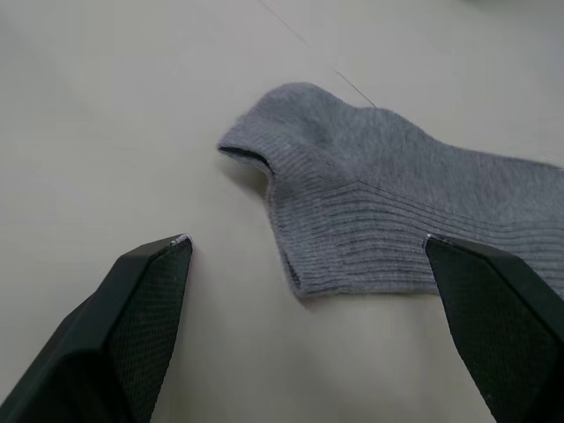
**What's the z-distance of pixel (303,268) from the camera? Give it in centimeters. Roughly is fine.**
11

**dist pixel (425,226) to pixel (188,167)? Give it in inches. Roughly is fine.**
4

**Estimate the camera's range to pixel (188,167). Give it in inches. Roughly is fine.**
5

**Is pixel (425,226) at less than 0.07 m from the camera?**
Nope.

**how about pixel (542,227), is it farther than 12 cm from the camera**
Yep.

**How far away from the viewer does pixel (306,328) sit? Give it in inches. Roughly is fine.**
4

